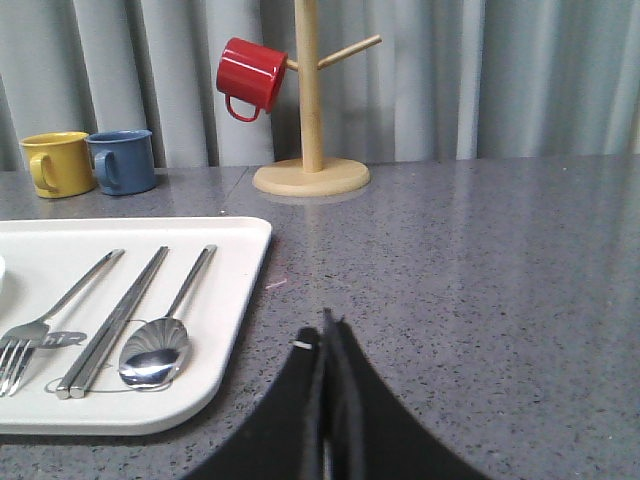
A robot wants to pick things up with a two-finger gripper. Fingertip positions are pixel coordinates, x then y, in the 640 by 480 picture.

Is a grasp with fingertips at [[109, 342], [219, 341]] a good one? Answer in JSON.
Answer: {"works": true}

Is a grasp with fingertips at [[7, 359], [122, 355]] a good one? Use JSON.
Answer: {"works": false, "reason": "finger_hits_object"}

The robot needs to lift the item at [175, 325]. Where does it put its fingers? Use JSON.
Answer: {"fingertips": [[98, 367], [208, 340]]}

